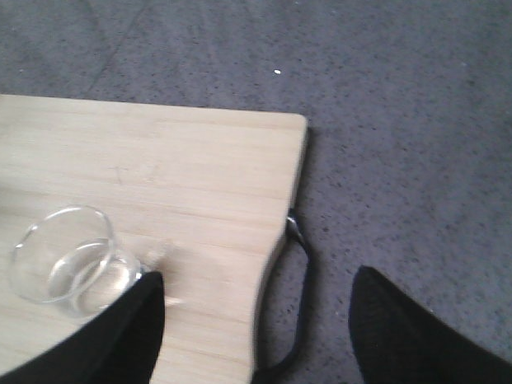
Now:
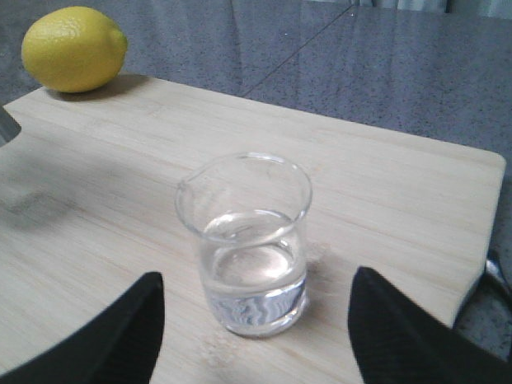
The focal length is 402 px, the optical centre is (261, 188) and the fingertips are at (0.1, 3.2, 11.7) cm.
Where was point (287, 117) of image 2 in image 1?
[128, 113]
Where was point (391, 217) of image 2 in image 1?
[218, 201]
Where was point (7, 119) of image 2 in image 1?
out of view
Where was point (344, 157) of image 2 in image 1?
[180, 149]
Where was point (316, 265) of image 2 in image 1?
[162, 261]
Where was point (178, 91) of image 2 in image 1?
[21, 106]
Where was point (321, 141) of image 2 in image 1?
[160, 135]
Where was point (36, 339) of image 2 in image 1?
out of view
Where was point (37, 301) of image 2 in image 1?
out of view
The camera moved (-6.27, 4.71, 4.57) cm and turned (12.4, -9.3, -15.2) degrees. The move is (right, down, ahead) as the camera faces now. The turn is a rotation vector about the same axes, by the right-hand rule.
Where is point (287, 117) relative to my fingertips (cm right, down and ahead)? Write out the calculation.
In image 1: (128, 113)
Lens distortion: small
Corrected for the turn = (128, 113) rotated by (-12.4, 9.3, 15.2) degrees = (210, 179)
Disparity in x = 210 - 287 = -77 px
Pixels from centre = 210 - 261 = -51 px
Depth = (focal length * move right - pixels from centre * move ahead) / disparity = (402 * (-6.27) - (-51) * 4.57) / (-77) = (-2520.54 - (-233.07)) / (-77) = -2287.47 / (-77) = 29.7 cm
Right of the camera = (x - centre x) * depth / focal length = (287 - 261) * 29.7 / 402 = 1.9 cm
Down from the camera = (y - centre y) * depth / focal length = (117 - 188) * 29.7 / 402 = -5.2 cm
From the fingertips = (right, down, depth) - fingertips = (1.9, -5.2, 29.7) - (0.1, 3.2, 11.7) = (1.8, -8.4, 18.0) cm
Between the fingers? no
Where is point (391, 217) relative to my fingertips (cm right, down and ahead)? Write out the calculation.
In image 1: (218, 201)
Lens distortion: small
Corrected for the turn = (218, 201) rotated by (-12.4, 9.3, 15.2) degrees = (269, 286)
Disparity in x = 269 - 391 = -122 px
Pixels from centre = 269 - 261 = 8 px
Depth = (focal length * move right - pixels from centre * move ahead) / disparity = (402 * (-6.27) - 8 * 4.57) / (-122) = (-2520.54 - 36.56) / (-122) = -2557.1 / (-122) = 21.0 cm
Right of the camera = (x - centre x) * depth / focal length = (391 - 261) * 21.0 / 402 = 6.8 cm
Down from the camera = (y - centre y) * depth / focal length = (217 - 188) * 21.0 / 402 = 1.5 cm
From the fingertips = (right, down, depth) - fingertips = (6.8, 1.5, 21.0) - (0.1, 3.2, 11.7) = (6.7, -1.7, 9.3) cm
Between the fingers? no
